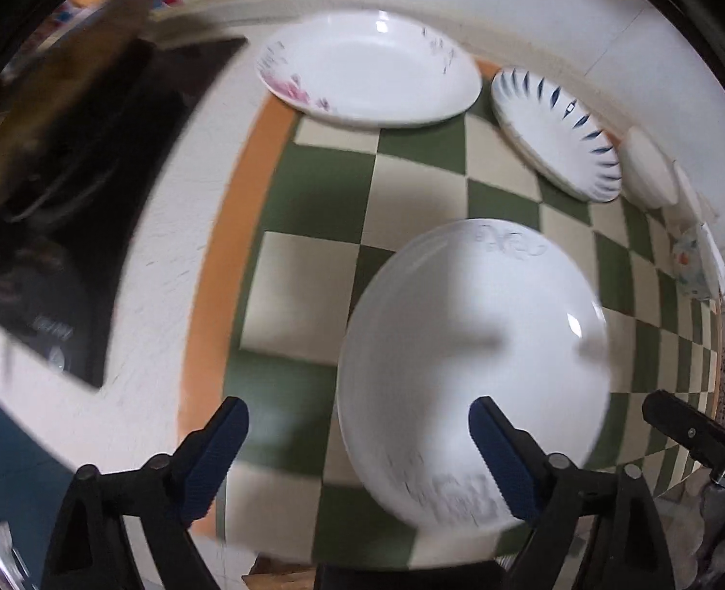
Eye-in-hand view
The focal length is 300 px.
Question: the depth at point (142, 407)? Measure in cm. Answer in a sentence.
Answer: It's about 13.2cm away.

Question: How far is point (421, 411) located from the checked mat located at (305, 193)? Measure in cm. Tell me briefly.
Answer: roughly 13.9cm

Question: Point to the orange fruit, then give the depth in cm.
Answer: I can't spot any orange fruit.

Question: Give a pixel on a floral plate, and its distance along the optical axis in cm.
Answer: (368, 67), 19.6cm

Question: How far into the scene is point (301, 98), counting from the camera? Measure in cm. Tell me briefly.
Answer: 18.1cm, roughly.

